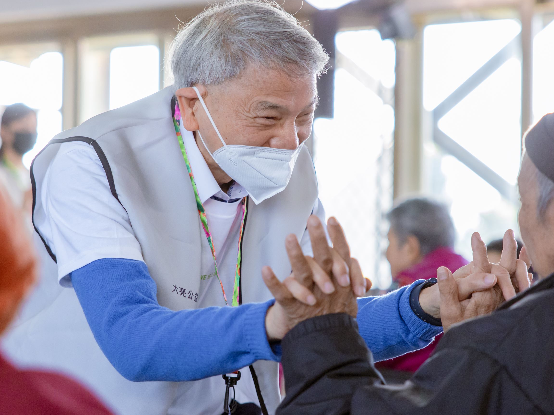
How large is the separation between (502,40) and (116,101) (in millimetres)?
2646

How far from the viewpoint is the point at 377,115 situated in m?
5.50

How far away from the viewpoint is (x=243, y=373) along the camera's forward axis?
185 cm

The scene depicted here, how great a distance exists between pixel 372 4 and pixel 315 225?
325cm

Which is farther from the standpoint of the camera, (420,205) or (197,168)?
(420,205)

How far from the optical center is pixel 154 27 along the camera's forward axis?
5968 mm

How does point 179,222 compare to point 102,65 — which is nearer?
point 179,222

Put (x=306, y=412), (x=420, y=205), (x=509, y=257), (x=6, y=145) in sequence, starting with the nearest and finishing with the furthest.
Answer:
(x=306, y=412) → (x=509, y=257) → (x=420, y=205) → (x=6, y=145)

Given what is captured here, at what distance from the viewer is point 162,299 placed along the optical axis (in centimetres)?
169

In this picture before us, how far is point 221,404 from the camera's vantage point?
1797mm

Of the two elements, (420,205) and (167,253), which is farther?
(420,205)

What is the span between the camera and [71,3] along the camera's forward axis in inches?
236

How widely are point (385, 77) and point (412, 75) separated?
18cm

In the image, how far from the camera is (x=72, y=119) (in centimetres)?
614

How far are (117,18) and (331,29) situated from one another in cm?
286

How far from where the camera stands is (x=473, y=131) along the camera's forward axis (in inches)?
214

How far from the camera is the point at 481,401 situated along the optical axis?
44.6 inches

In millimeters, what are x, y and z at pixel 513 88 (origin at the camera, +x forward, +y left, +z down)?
(5315, -1418, -717)

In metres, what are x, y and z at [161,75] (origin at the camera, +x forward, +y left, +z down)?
(6.08, 0.80, -0.92)

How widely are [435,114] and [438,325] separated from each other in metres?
4.04

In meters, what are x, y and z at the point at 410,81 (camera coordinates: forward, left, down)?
(5.54, -0.84, -0.79)

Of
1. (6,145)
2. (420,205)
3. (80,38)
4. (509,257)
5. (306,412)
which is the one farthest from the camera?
(80,38)

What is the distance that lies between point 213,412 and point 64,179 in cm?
56
